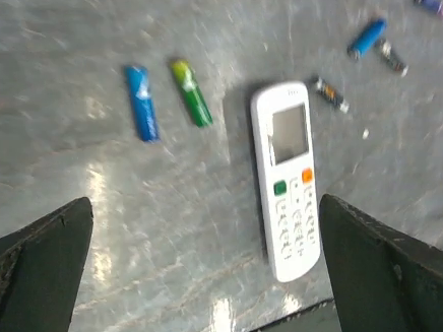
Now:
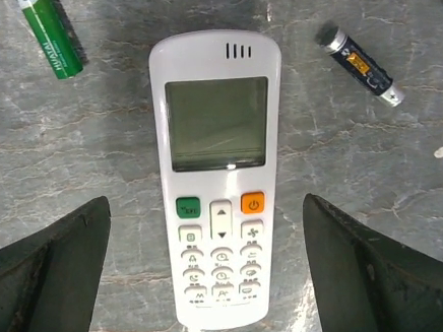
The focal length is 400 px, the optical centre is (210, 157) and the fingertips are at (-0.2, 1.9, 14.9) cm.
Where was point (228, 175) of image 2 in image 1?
[295, 162]
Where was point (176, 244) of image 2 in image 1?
[275, 216]
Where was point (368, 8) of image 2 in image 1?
[323, 65]
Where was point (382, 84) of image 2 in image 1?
[339, 101]
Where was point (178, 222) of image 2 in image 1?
[275, 200]
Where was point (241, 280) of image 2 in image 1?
[307, 231]
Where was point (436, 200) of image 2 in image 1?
[369, 163]
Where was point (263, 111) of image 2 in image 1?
[304, 122]
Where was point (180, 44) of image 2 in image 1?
[269, 92]
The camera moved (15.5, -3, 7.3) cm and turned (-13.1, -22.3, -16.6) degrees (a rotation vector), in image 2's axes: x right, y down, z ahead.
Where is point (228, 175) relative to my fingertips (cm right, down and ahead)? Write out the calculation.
In image 1: (295, 162)
Lens distortion: small
Corrected for the turn = (295, 162) rotated by (13.1, 22.3, 16.6) degrees = (493, 117)
Parallax in x = 493 − 228 = 265 px
Pixels from centre = 493 − 210 = 283 px
Depth = (focal length × move right − pixels from centre × move ahead) ÷ parallax = (400 × 15.5 − 283 × 7.3) ÷ 265 = (6200 − 2065.9) ÷ 265 = 4134.1 ÷ 265 = 15.6 cm
Right of the camera = (x − centre x) × depth ÷ focal length = (228 − 210) × 15.6 ÷ 400 = 0.7 cm
Down from the camera = (y − centre y) × depth ÷ focal length = (175 − 157) × 15.6 ÷ 400 = 0.7 cm
From the fingertips = (right, down, depth) − fingertips = (0.7, 0.7, 15.6) − (-0.2, 1.9, 14.9) = (0.9, -1.2, 0.7) cm
Would closing now pinch that exact spot? maybe
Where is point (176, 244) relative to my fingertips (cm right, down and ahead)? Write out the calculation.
In image 1: (275, 216)
Lens distortion: small
Corrected for the turn = (275, 216) rotated by (13.1, 22.3, 16.6) degrees = (442, 169)
Parallax in x = 442 − 176 = 266 px
Pixels from centre = 442 − 210 = 232 px
Depth = (focal length × move right − pixels from centre × move ahead) ÷ parallax = (400 × 15.5 − 232 × 7.3) ÷ 266 = (6200 − 1693.6) ÷ 266 = 4506.4 ÷ 266 = 16.9 cm
Right of the camera = (x − centre x) × depth ÷ focal length = (176 − 210) × 16.9 ÷ 400 = -1.4 cm
Down from the camera = (y − centre y) × depth ÷ focal length = (244 − 157) × 16.9 ÷ 400 = 3.7 cm
From the fingertips = (right, down, depth) − fingertips = (-1.4, 3.7, 16.9) − (-0.2, 1.9, 14.9) = (-1.2, 1.8, 2.0) cm
Would closing now pinch that exact spot? no
